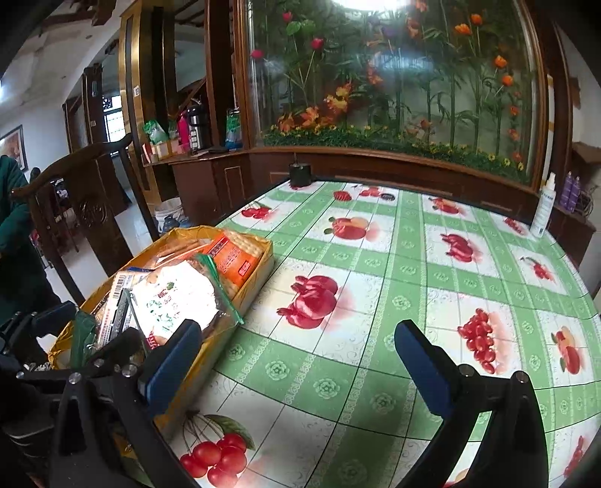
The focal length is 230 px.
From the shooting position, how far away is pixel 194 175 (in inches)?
53.58

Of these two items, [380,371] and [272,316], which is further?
[272,316]

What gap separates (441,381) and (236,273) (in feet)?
0.68

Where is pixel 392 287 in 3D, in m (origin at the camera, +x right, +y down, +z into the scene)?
(0.118, 0.043, 0.269)

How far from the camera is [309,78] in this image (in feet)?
3.29

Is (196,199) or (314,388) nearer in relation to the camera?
(314,388)

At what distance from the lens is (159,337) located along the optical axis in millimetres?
150

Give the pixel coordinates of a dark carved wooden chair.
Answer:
(94, 210)

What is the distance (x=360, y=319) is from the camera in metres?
0.23

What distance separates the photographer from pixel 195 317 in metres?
0.16

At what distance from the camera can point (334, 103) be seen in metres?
1.02

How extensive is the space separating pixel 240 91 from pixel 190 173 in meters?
0.63

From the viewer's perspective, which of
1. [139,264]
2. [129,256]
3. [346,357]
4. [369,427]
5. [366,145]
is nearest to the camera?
[369,427]

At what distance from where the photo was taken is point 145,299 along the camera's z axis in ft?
0.54

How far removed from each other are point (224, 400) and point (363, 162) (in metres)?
1.19

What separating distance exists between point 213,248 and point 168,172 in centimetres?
188.7

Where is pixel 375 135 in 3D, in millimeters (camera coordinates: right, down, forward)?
(417, -636, 1080)

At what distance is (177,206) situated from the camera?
5.309 feet

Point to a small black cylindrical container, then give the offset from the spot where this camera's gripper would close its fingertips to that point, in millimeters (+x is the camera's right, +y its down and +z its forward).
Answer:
[300, 175], offset (6, -237, 441)

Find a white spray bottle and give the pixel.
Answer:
(542, 210)
